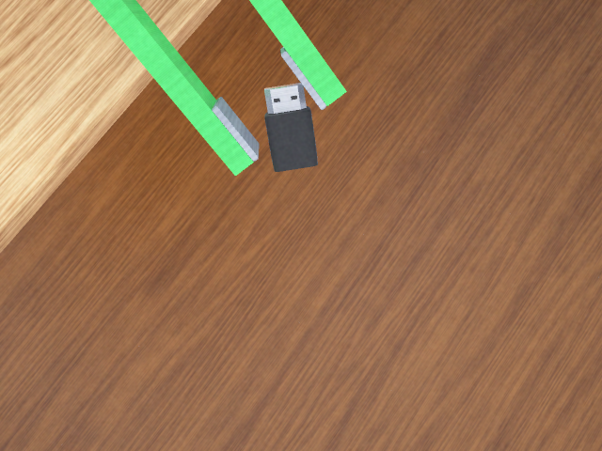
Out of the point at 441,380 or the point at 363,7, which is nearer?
the point at 441,380

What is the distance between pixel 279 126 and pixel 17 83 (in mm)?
410

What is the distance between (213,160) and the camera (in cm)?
121.0

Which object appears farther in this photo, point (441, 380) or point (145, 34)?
point (441, 380)

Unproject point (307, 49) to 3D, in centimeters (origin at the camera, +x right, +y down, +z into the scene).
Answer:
(0.2, -5.8, 20.0)

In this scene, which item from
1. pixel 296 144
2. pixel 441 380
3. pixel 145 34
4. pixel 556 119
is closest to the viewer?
pixel 145 34

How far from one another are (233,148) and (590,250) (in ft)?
3.889

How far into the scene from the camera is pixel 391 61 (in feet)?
4.192

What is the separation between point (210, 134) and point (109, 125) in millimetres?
380

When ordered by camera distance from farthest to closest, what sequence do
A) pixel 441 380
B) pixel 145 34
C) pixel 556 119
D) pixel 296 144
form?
pixel 556 119 > pixel 441 380 > pixel 296 144 > pixel 145 34

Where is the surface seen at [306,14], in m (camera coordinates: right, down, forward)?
(0.011, -0.451, 1.287)

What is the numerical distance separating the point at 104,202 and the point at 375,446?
27.46 inches

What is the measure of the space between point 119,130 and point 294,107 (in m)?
1.069

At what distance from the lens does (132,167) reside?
1.196 metres

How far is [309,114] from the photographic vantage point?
0.214 m

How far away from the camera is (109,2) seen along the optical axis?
0.191 meters

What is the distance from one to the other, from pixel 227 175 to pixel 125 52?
66.4cm

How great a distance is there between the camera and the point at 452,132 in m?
1.255

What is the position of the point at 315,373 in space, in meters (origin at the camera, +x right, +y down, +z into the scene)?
(0.028, 0.280, 1.140)

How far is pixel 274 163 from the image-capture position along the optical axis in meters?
0.220

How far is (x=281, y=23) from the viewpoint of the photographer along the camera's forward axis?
0.644 ft

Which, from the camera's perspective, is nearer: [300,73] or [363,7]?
[300,73]

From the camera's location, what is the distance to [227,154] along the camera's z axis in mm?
211
